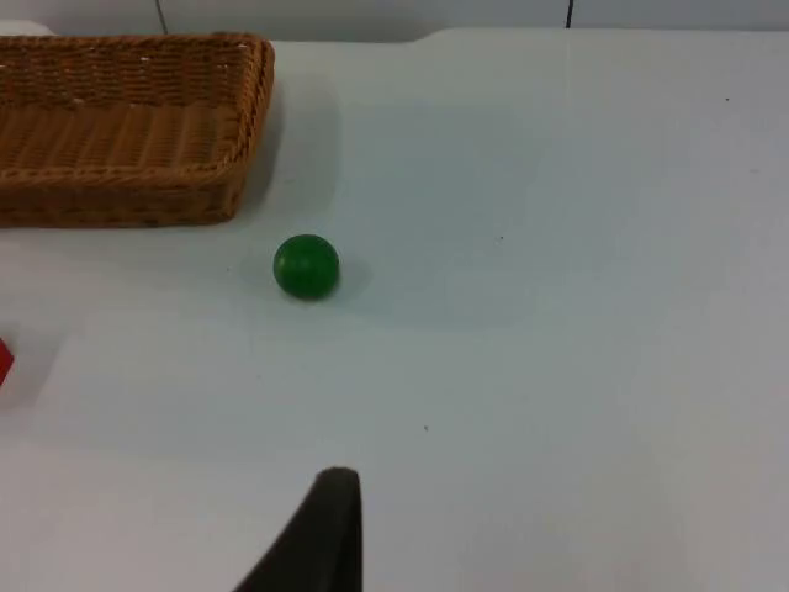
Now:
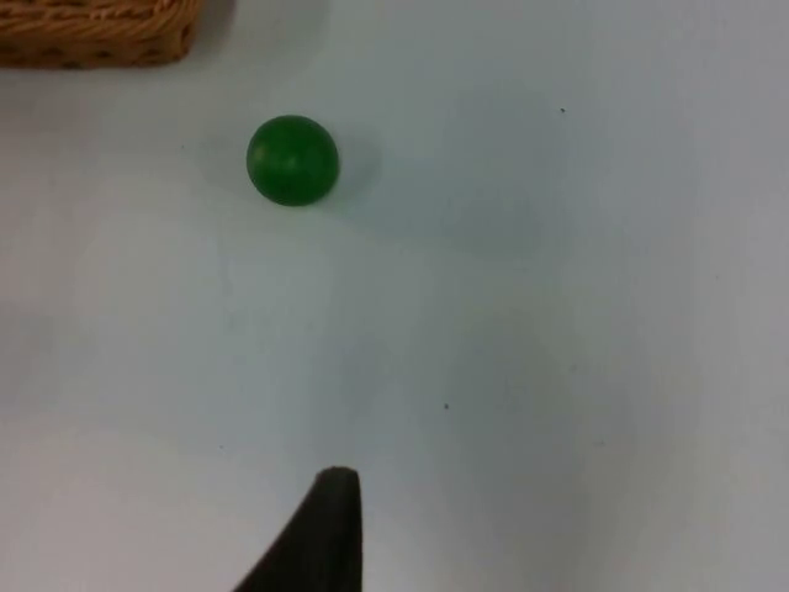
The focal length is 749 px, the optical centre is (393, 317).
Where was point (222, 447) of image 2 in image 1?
[244, 465]
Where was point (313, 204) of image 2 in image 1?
[322, 299]
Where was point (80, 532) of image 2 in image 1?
[123, 533]
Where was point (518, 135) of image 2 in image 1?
[473, 253]
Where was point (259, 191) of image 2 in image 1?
[281, 287]
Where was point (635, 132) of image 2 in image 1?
[559, 249]
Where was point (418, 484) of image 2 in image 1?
[404, 487]
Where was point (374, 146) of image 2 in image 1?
[367, 263]
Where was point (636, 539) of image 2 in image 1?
[588, 523]
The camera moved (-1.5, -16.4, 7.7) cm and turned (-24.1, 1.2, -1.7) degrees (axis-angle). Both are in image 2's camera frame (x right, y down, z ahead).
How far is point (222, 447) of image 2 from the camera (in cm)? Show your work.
Match in image 1: (244, 465)
Lens distortion: small
Without the rotation = (244, 465) rotated by (24.1, -1.2, 1.7) degrees = (227, 140)
Disparity in y = 140 - 447 = -307 px
Pixels from centre = 140 - 317 = -177 px
Depth = (focal length * move down - pixels from centre * move ahead) / disparity = (749 * (-16.4) - (-177) * 7.7) / (-307) = (-12283.6 - (-1362.9)) / (-307) = -10920.7 / (-307) = 35.6 cm
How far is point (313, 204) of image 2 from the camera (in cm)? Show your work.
Match in image 1: (322, 299)
Lens distortion: small
Without the rotation = (322, 299) rotated by (24.1, -1.2, 1.7) degrees = (303, -43)
Disparity in y = -43 - 204 = -247 px
Pixels from centre = -43 - 317 = -360 px
Depth = (focal length * move down - pixels from centre * move ahead) / disparity = (749 * (-16.4) - (-360) * 7.7) / (-247) = (-12283.6 - (-2772)) / (-247) = -9511.6 / (-247) = 38.5 cm
